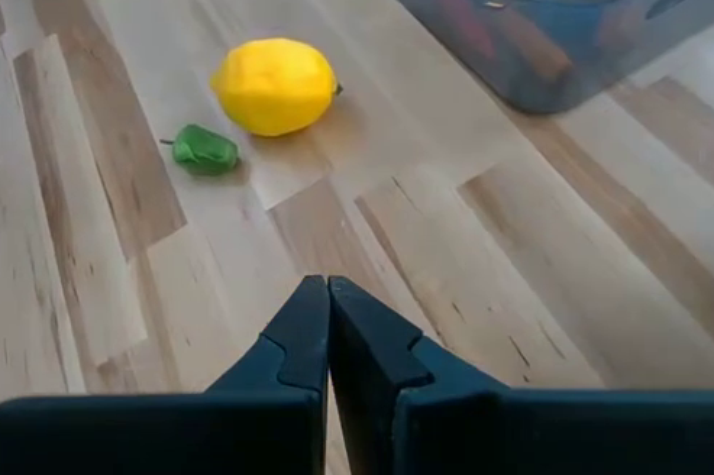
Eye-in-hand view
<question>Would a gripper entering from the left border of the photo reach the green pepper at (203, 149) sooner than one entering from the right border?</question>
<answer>Yes.</answer>
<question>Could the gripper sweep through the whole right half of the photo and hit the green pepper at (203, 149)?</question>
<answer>No.</answer>
